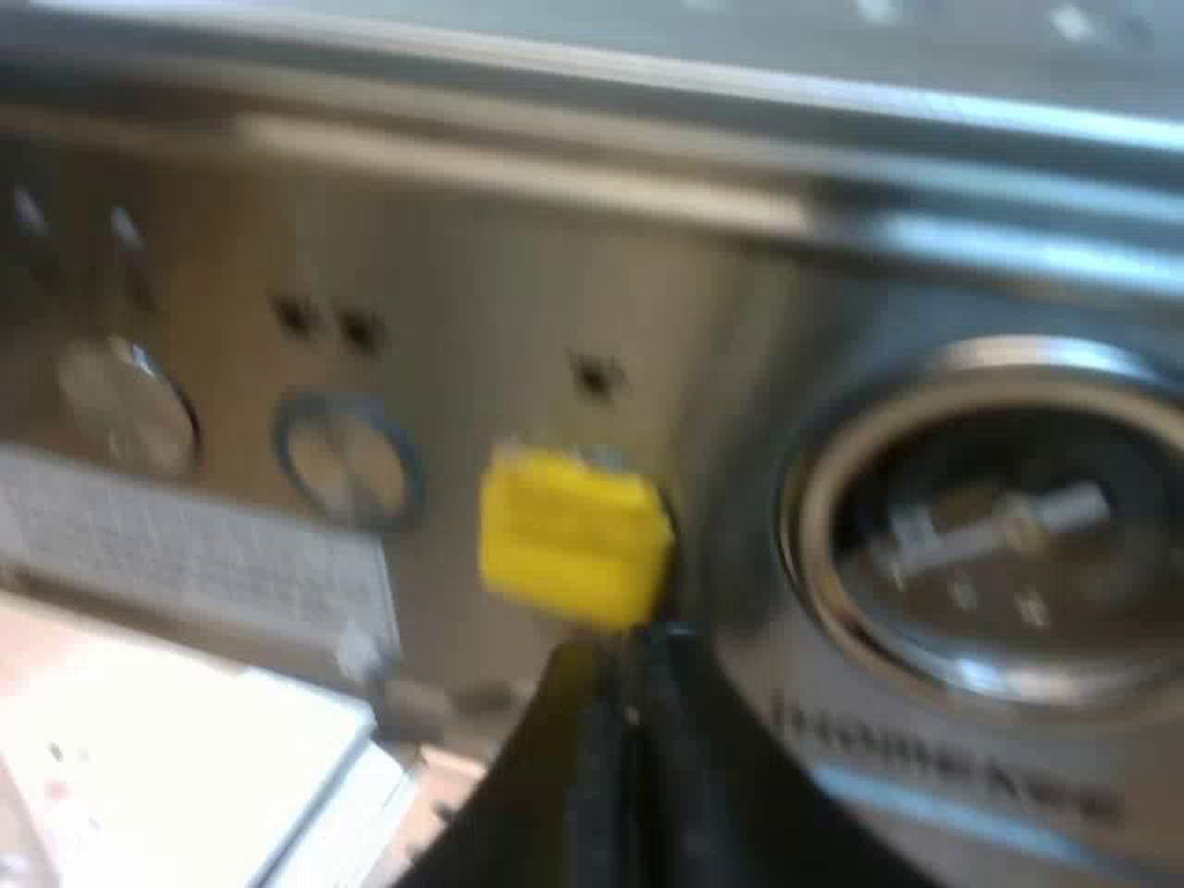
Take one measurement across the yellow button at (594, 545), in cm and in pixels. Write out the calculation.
True size ~ 2.3 cm
Edge pixels: (479, 509), (668, 569)
Size in the image = sqrt((668 - 479)**2 + (569 - 509)**2) = 198 px
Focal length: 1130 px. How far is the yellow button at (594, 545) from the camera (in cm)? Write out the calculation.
Distance = focal length * true size / size in the image = 1130 * 2.3 / 198 = 13.1 cm
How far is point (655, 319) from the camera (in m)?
0.110
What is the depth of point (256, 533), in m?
0.148
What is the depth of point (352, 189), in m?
0.112
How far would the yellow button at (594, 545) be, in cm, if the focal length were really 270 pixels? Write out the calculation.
Distance = focal length * true size / size in the image = 270 * 2.3 / 198 = 3.1 cm
